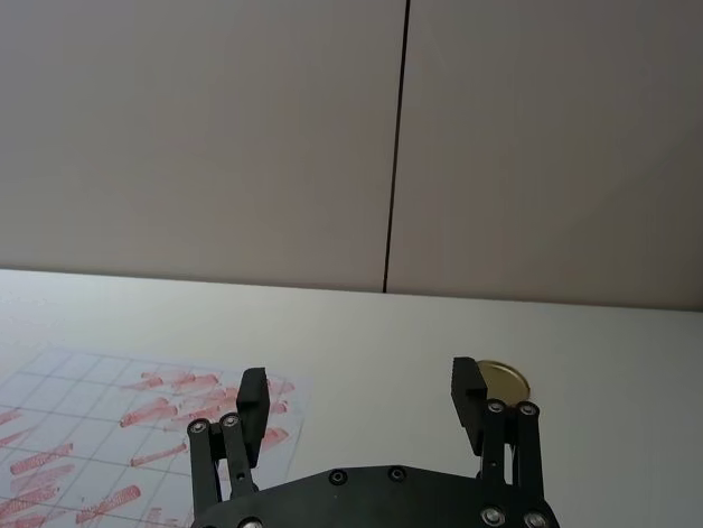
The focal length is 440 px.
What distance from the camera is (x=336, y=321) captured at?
20.42 inches

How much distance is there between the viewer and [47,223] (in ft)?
1.86

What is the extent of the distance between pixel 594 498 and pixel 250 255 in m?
0.44

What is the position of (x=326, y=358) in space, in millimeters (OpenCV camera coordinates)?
(-27, 99, 465)

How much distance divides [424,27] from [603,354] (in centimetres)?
40.1

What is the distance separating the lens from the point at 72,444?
1.181 feet

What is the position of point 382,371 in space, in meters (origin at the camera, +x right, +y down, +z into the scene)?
(0.032, 0.110, 0.454)

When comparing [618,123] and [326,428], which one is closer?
[326,428]

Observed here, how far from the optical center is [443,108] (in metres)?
0.47

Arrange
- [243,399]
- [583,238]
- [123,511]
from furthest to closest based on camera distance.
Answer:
1. [583,238]
2. [123,511]
3. [243,399]

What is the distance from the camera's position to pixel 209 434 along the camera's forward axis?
147 millimetres

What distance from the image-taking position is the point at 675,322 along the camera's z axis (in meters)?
0.55

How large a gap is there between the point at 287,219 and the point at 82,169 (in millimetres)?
255

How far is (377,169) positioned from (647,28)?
0.963ft

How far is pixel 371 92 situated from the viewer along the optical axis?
1.529 feet

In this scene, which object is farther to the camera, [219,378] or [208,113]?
[208,113]

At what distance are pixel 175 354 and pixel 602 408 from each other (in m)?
0.43

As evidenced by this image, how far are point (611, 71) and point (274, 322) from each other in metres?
0.44

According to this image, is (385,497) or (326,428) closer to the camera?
(385,497)

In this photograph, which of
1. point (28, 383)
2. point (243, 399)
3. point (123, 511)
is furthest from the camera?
point (28, 383)

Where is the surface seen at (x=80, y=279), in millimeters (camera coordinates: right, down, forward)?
(-351, 20, 564)

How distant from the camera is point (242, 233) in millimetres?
561

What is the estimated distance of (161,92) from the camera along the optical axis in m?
0.48
